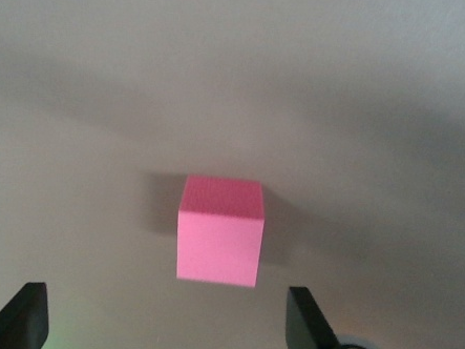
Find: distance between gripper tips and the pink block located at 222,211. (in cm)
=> Close to 13.2 cm.
